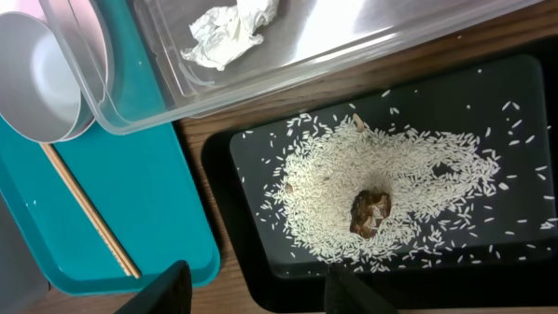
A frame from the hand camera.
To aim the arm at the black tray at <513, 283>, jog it 209 millimetres right and 117 millimetres down.
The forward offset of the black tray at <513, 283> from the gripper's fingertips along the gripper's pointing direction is 113 millimetres.
